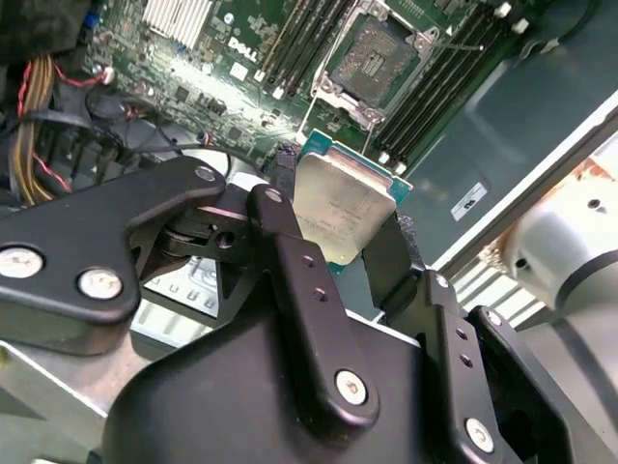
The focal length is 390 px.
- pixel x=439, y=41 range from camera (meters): 0.319
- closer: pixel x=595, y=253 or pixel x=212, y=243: pixel x=212, y=243
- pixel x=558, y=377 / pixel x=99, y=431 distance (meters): 0.350
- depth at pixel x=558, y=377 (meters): 0.303
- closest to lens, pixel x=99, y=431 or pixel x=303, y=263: pixel x=99, y=431
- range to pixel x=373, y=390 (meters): 0.064
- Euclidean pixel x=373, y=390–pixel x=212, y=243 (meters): 0.060
